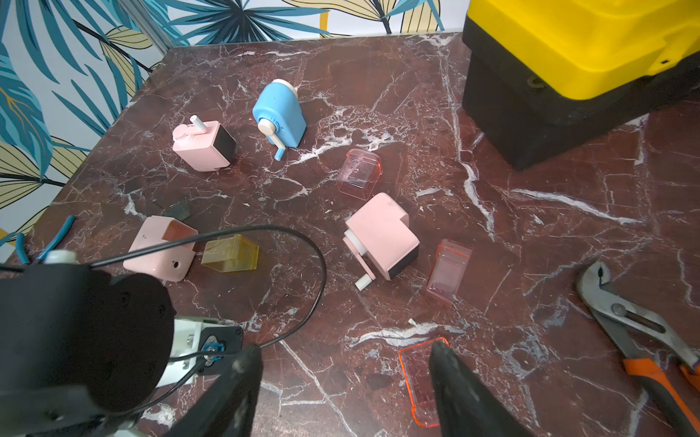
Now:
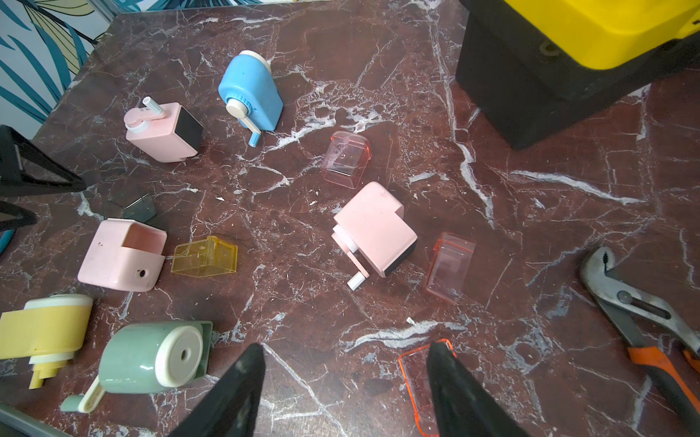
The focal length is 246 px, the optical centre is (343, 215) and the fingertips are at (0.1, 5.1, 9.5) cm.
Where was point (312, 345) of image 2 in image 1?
[320, 339]
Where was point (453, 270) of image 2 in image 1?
[452, 276]
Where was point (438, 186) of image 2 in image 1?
[442, 201]
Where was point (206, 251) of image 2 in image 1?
[231, 249]
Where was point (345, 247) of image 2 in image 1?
[355, 250]
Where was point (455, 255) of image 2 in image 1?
[454, 262]
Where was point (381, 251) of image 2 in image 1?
[385, 254]
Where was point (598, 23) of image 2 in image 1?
[573, 62]
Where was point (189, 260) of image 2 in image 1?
[216, 256]
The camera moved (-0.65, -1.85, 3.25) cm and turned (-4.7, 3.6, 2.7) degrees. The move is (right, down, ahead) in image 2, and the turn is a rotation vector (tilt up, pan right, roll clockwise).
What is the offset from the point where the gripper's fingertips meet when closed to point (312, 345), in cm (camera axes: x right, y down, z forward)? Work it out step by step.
In image 1: (320, 339)
Lens distortion: small
Without the rotation = (320, 339) rotated by (4.7, -3.6, -2.7) degrees = (311, 317)
Shift in y = 317 - 345 = -28 px
Pixels from centre = 317 - 215 = 102 px
Depth = (focal length * move down - pixels from centre * move ahead) / shift = (246 * (-1.85) - 102 * 3.25) / (-28) = (-455.1 - 331.5) / (-28) = -786.6 / (-28) = 28.1 cm
Right of the camera ~ -3.6 cm
Down from the camera ~ 13.9 cm
Offset = (right, down, depth) - fingertips = (-3.6, 13.9, 28.1) - (0.1, 5.1, 9.5) = (-3.7, 8.8, 18.6) cm
Between the fingers? no
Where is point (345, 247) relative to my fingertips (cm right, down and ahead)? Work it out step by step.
In image 1: (355, 250)
Lens distortion: small
Without the rotation = (355, 250) rotated by (4.7, -3.6, -2.7) degrees = (341, 229)
Shift in y = 229 - 247 = -18 px
Pixels from centre = 229 - 215 = 14 px
Depth = (focal length * move down - pixels from centre * move ahead) / shift = (246 * (-1.85) - 14 * 3.25) / (-18) = (-455.1 - 45.5) / (-18) = -500.6 / (-18) = 27.8 cm
Right of the camera ~ 0.2 cm
Down from the camera ~ 3.3 cm
Offset = (right, down, depth) - fingertips = (0.2, 3.3, 27.8) - (0.1, 5.1, 9.5) = (0.1, -1.8, 18.3) cm
Between the fingers? no
